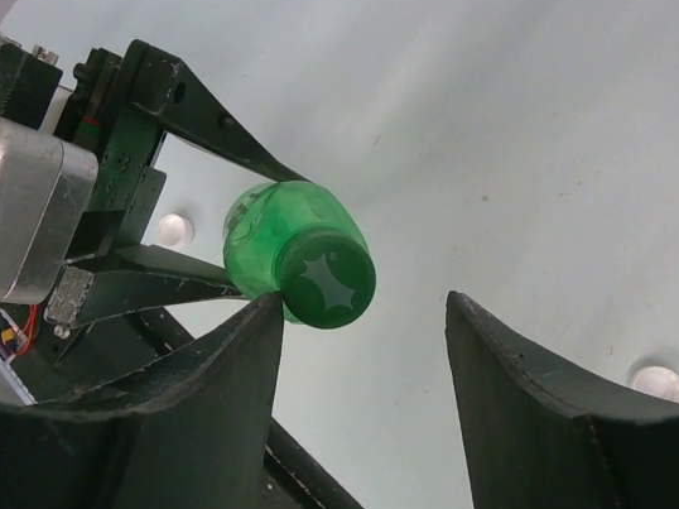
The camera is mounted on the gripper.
Operator: Checking: how far is the point at (345, 315) from my camera right now?
a) 8.9 centimetres
b) 15.2 centimetres
Robot: b
Operator: Work out how far the point at (343, 384) is from the point at (534, 17).
a) 54.2 centimetres
b) 34.2 centimetres
Robot: b
Operator: The point at (294, 387) — depth?
a) 20.3 centimetres
b) 41.4 centimetres
c) 29.0 centimetres
Robot: b
Operator: I want to know how far the point at (361, 507) is from the camera.
a) 61.8 centimetres
b) 38.4 centimetres
Robot: b
Operator: If I'm looking through this camera, how far away is the point at (470, 142)?
a) 39.8 centimetres
b) 175.6 centimetres
c) 83.6 centimetres
Robot: a
Operator: Say the depth of the point at (343, 384).
a) 40.1 centimetres
b) 85.7 centimetres
c) 390.7 centimetres
d) 183.0 centimetres
Robot: a
Operator: What's the z-distance of the point at (534, 17) from the camera?
a) 39.7 centimetres
b) 73.5 centimetres
Robot: a
